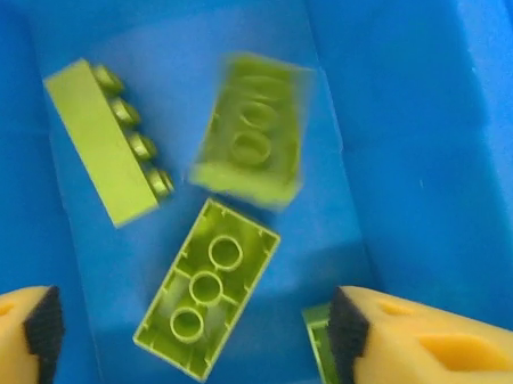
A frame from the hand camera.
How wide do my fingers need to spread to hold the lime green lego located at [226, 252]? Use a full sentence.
To grasp the lime green lego located at [226, 252], the gripper must open about 0.032m.

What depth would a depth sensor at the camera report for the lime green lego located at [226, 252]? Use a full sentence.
The camera sees the lime green lego located at [226, 252] at a depth of 0.175m.

